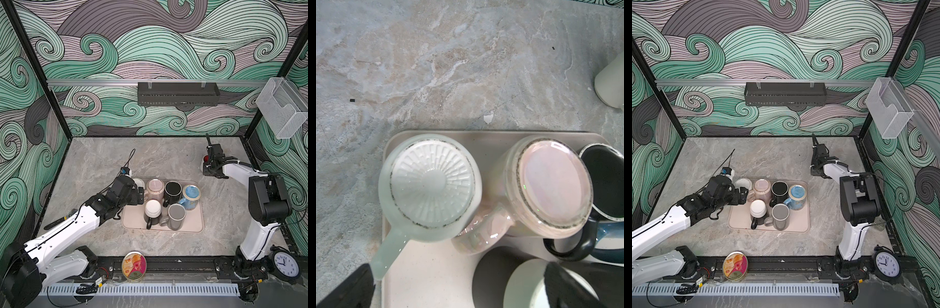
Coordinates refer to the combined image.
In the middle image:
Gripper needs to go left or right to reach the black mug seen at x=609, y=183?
The black mug seen at x=609, y=183? right.
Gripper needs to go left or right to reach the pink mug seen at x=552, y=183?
The pink mug seen at x=552, y=183? right.
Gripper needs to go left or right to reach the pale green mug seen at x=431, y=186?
The pale green mug seen at x=431, y=186? left.
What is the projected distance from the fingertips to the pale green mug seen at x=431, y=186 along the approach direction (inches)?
Close to 2.9 in.
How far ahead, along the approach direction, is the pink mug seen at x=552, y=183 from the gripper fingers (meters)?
Roughly 0.075 m ahead of the tips.
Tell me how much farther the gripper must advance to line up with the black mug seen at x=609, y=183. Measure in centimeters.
About 10.7 cm.
